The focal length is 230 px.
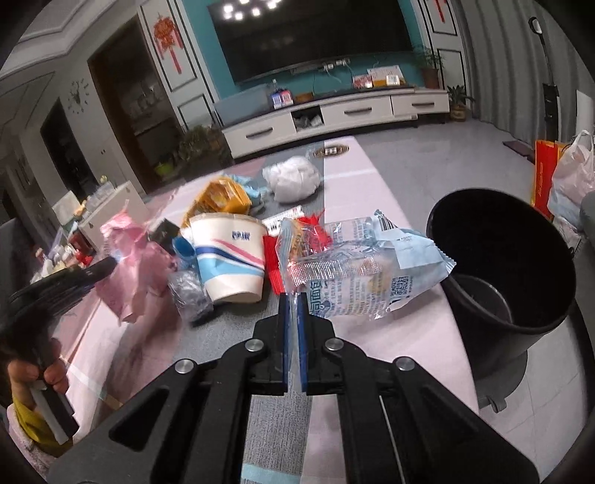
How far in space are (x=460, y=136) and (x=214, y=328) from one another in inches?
80.21

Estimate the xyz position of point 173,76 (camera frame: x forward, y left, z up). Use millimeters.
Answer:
(1553, 1184, 1611)

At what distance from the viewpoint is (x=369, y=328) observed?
173mm

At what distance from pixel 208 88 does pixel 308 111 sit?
3.269 feet

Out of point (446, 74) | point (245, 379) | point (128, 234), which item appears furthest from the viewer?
point (446, 74)

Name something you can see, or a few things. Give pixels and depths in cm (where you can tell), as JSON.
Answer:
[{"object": "clear wrapper", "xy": [357, 276]}, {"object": "pink bag", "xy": [130, 268], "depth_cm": 19.3}, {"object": "black bin", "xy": [502, 261]}]

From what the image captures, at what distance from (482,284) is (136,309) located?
20.67 inches

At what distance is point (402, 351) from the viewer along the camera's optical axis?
14.8 centimetres

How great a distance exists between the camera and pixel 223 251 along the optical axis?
0.221 m

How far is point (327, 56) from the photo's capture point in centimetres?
147.9

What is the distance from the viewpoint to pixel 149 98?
200.9cm

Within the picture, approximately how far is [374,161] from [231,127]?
119.0cm

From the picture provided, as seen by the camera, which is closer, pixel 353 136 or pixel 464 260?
pixel 464 260

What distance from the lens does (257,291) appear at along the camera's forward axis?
8.62 inches

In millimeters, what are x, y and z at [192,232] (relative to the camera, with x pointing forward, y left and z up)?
(227, 109, 10)

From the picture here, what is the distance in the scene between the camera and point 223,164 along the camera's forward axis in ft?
5.727

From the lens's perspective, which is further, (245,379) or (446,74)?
(446,74)

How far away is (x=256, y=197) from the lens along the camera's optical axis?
0.354 meters
